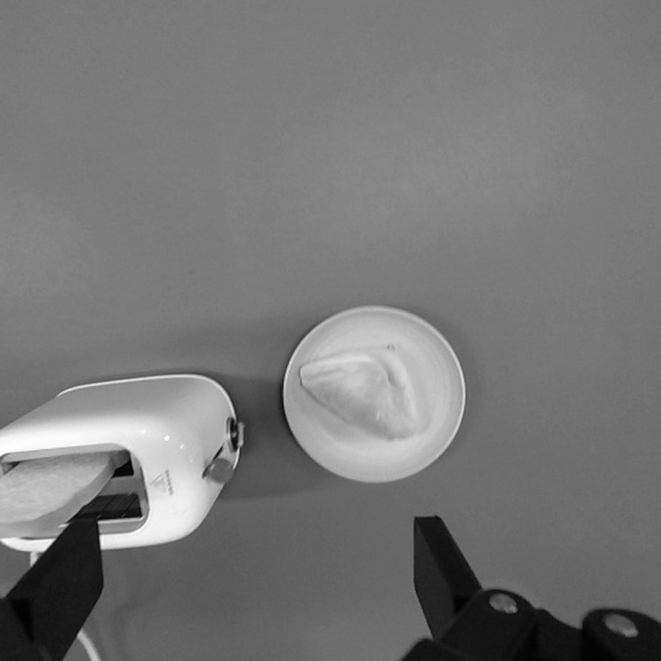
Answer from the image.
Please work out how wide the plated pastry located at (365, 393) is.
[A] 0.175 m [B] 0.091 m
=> B
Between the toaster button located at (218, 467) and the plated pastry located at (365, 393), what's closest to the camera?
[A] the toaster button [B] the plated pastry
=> A
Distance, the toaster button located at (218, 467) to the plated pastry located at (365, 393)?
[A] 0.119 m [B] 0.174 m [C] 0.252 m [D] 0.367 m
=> B
